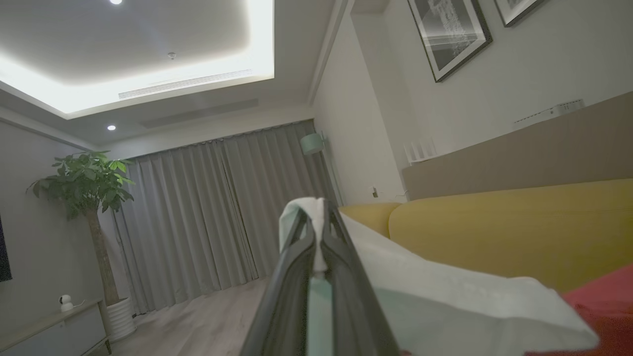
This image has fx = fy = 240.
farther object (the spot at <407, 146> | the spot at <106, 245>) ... The spot at <106, 245>
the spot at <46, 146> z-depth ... 7.6 ft
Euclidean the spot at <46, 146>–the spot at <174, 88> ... 4.6 ft
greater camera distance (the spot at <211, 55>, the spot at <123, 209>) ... The spot at <123, 209>
